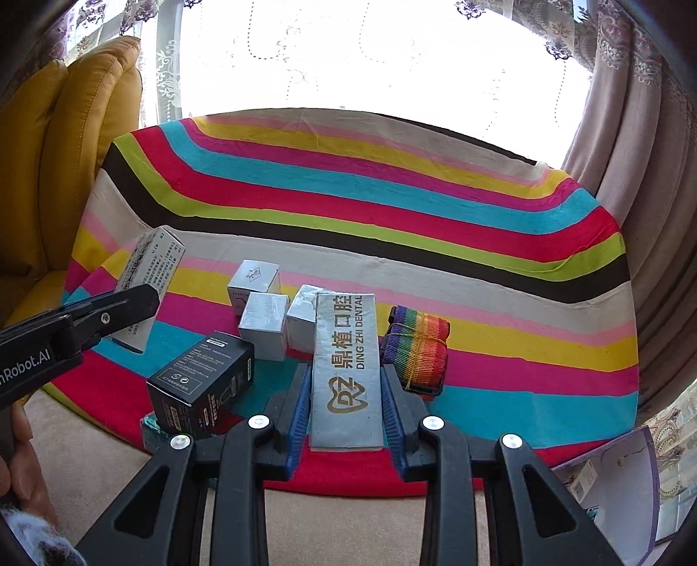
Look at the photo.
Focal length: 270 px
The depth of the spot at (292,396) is 95 mm.
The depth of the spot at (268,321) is 201 mm.
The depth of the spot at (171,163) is 373 mm.
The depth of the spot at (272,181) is 454 mm.
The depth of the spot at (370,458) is 174 mm.
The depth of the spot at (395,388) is 100 mm.
